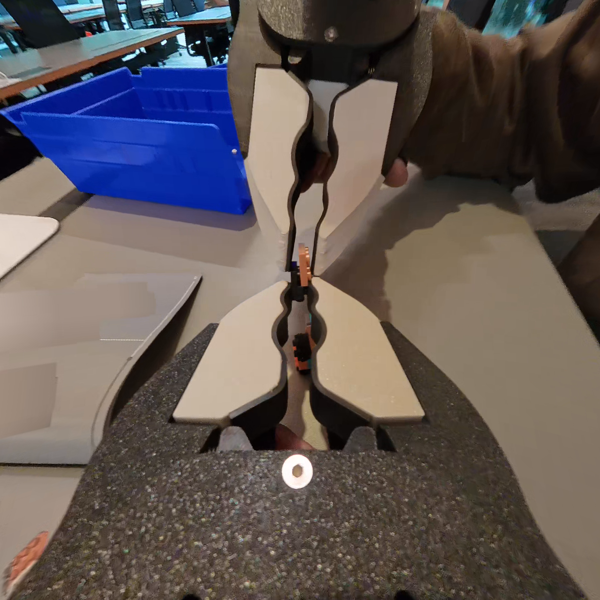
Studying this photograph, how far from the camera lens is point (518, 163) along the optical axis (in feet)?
0.917

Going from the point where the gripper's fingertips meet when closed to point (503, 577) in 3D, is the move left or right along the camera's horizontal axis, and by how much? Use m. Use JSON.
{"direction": "right", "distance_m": 0.031}

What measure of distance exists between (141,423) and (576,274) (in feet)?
1.134

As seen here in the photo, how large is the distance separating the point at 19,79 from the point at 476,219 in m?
2.112

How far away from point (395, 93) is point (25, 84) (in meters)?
2.010

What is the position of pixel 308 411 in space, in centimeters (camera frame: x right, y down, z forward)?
(0.6, 7.7, 17.4)

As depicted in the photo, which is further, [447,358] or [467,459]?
[447,358]

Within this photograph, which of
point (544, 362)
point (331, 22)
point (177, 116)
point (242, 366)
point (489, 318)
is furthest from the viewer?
point (177, 116)

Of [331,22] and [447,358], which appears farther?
[447,358]

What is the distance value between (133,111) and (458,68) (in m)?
0.480

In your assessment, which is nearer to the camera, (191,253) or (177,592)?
(177,592)

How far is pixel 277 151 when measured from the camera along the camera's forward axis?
0.385 ft

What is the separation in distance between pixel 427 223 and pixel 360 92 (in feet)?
0.704

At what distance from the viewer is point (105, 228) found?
1.041 ft

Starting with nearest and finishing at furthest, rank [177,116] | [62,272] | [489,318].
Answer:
1. [489,318]
2. [62,272]
3. [177,116]

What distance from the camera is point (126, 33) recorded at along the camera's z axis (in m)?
2.204

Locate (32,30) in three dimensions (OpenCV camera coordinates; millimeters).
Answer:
(-1935, -1950, 1819)

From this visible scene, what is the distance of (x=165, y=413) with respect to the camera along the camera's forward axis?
0.064 m

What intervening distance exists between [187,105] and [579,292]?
0.572 meters

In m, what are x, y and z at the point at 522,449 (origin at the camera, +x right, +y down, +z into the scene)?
(0.136, 0.092, 0.154)

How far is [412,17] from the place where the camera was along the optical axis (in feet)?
0.353

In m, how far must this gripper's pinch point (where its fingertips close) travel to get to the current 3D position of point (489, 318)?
0.175

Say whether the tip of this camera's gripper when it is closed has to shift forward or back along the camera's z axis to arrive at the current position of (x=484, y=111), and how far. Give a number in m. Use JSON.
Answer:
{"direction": "forward", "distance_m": 0.103}

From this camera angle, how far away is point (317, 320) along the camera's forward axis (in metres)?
0.098

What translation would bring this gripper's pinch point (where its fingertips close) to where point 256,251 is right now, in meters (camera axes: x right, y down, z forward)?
(-0.047, -0.044, 0.133)

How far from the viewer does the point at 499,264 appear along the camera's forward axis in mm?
247

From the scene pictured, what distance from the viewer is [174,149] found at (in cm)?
26.3
